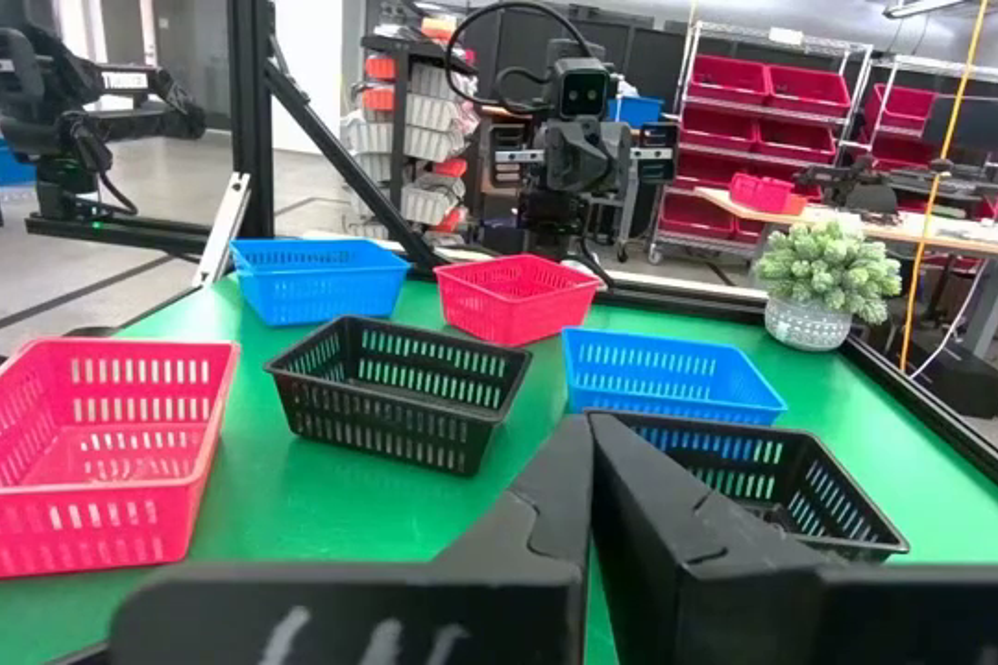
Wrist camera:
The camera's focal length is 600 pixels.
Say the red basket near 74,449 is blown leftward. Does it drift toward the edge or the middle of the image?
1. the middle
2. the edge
2

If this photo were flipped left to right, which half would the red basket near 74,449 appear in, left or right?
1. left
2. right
2

